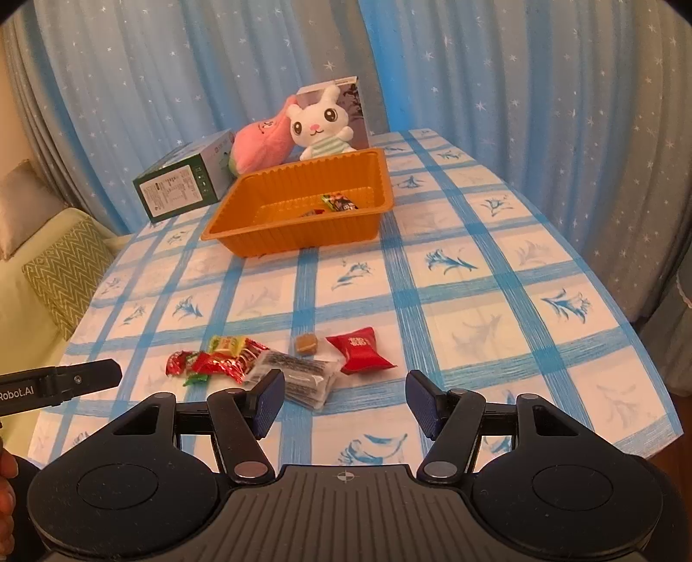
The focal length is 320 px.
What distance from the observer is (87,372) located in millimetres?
148

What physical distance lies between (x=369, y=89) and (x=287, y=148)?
298 millimetres

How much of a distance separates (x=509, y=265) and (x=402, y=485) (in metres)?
0.364

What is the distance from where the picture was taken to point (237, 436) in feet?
0.225

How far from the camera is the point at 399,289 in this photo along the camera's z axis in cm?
36.7

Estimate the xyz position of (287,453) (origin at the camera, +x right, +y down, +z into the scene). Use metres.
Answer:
(-0.050, 0.132, 0.252)

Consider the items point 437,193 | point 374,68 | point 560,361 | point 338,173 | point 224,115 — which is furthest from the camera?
point 224,115

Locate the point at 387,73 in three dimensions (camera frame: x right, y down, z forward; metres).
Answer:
(0.117, -0.632, 0.741)

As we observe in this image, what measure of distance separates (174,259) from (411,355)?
467mm

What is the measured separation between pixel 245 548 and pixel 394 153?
2.489 feet

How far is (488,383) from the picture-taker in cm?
25.8

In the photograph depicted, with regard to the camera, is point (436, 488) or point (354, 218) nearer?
point (436, 488)

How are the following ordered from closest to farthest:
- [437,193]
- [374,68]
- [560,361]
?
[560,361] < [437,193] < [374,68]

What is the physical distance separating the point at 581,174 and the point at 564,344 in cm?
86.5

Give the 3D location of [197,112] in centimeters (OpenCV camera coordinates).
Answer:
(-48.5, -61.5, 85.5)

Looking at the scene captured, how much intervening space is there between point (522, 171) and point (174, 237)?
91.9 cm

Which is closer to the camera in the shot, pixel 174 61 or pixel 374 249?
pixel 374 249

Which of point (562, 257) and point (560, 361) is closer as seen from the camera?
point (560, 361)

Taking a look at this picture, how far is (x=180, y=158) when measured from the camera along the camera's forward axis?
62.6 cm

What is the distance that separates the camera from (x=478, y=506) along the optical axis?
45 millimetres

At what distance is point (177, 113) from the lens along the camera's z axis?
860 mm

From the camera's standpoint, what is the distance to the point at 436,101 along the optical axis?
0.759 metres

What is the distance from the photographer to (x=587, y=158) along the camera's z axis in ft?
2.394
